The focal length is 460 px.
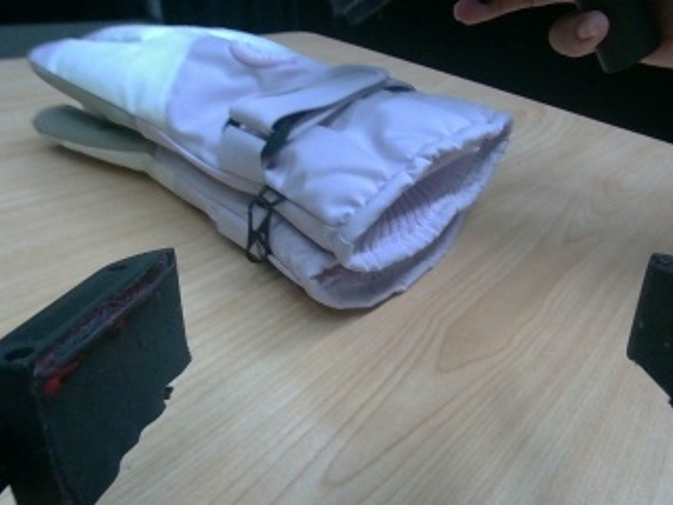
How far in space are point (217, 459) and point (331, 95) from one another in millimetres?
137

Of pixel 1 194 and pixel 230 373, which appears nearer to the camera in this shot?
pixel 230 373

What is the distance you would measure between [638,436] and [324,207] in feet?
0.433

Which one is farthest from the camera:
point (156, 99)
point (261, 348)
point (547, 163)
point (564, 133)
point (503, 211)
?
point (564, 133)

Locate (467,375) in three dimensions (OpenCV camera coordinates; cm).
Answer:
(4.8, 4.5, 16.5)

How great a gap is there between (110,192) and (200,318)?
0.116 m

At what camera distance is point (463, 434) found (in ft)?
0.475

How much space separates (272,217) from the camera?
18.1cm

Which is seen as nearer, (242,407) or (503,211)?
(242,407)

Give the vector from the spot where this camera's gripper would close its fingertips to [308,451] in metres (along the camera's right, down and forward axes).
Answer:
(-0.025, 0.052, 0.025)

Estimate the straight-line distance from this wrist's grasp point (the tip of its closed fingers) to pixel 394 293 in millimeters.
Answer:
88

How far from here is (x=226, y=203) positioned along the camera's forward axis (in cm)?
20.2

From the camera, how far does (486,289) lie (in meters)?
0.207

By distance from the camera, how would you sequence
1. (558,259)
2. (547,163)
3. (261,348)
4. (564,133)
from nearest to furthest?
(261,348)
(558,259)
(547,163)
(564,133)

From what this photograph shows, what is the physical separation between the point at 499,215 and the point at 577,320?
8.9 cm

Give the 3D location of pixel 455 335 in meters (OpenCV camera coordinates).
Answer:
(0.048, 0.034, 0.181)

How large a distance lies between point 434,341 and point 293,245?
67 millimetres

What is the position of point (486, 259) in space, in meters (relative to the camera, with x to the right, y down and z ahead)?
(0.076, 0.004, 0.226)

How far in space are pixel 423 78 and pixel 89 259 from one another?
1.335ft

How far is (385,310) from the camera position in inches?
7.53

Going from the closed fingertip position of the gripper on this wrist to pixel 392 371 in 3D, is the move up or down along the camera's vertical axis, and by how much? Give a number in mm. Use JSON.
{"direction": "down", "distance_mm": 36}

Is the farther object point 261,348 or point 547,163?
point 547,163

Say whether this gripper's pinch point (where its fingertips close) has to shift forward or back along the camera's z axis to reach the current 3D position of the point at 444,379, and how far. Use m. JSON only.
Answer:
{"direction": "forward", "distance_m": 0.050}

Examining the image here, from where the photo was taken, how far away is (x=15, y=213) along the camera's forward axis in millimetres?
229

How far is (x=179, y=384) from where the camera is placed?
0.507ft

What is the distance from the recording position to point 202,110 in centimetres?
20.2

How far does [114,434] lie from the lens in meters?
0.069
